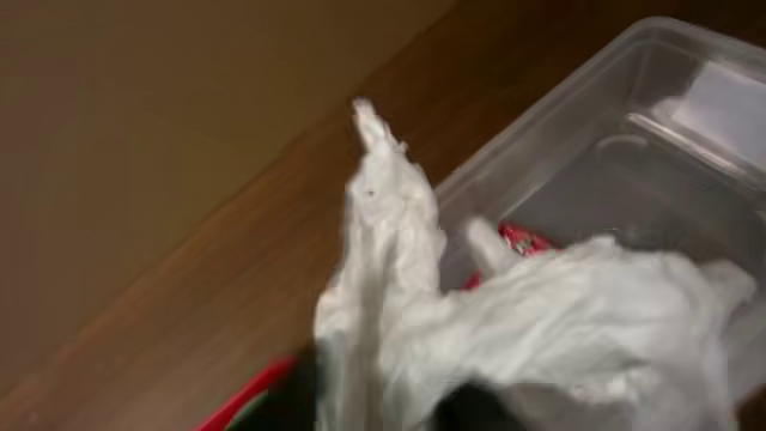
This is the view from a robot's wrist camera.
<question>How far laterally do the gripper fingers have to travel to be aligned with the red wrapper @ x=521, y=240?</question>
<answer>0.118 m to the right</answer>
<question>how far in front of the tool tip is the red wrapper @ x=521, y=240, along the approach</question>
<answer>~0.218 m</answer>
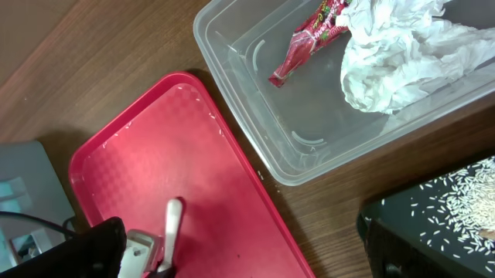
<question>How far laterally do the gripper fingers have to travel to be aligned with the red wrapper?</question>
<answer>0.075 m to the right</answer>
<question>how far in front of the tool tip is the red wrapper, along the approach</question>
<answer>~0.233 m</answer>
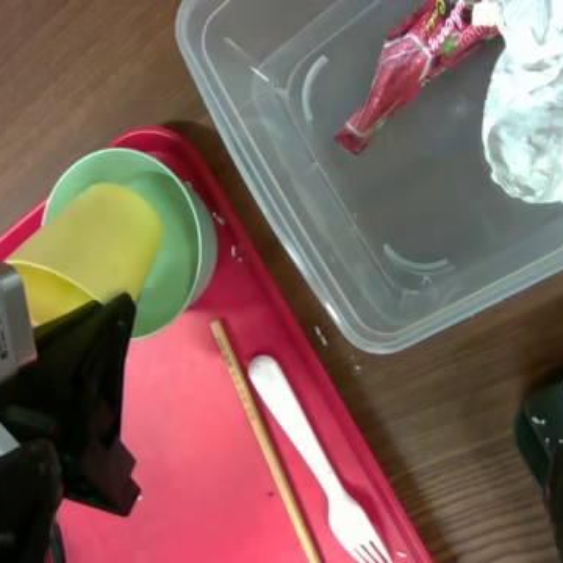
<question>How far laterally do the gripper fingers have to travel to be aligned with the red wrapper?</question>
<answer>0.058 m to the right</answer>
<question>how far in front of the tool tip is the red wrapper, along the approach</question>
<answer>~0.231 m</answer>
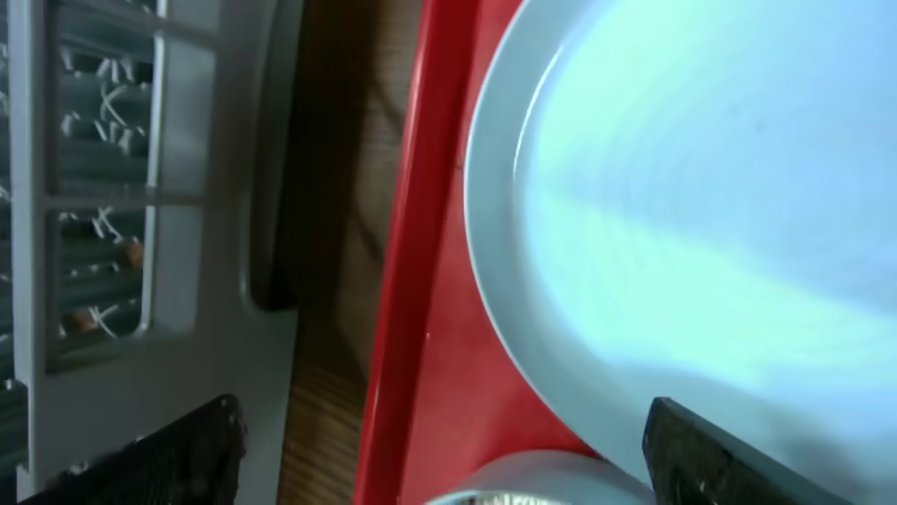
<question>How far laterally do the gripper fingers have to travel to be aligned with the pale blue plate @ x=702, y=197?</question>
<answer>0.079 m to the right</answer>
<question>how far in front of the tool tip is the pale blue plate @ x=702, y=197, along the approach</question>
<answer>~0.062 m</answer>
